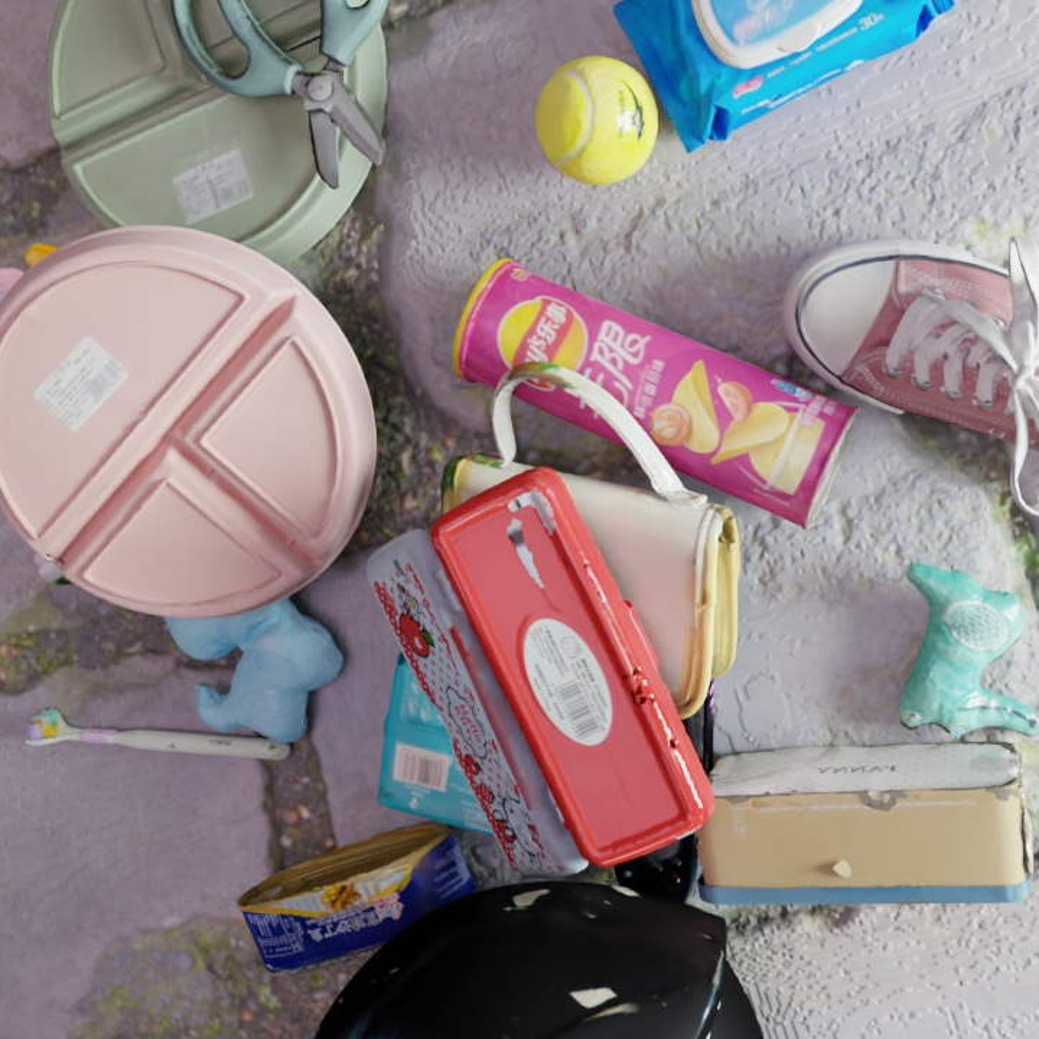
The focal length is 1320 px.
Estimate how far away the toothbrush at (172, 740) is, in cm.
85.7
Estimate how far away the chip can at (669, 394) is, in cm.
70.6
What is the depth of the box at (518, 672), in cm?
68.8
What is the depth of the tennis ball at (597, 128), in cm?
70.1
